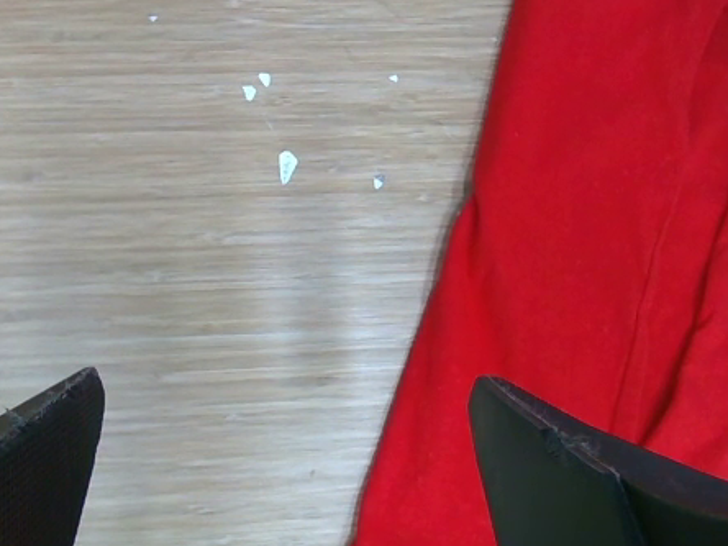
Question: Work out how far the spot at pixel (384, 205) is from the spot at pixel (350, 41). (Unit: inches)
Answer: 3.3 inches

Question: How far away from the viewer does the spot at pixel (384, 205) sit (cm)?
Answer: 33.2 centimeters

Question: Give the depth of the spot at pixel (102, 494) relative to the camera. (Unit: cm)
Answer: 30.4 centimeters

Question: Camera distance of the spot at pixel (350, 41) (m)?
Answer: 0.332 meters

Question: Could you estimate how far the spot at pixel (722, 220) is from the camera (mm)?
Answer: 358 millimeters

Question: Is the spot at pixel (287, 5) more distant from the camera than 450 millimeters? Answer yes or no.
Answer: no

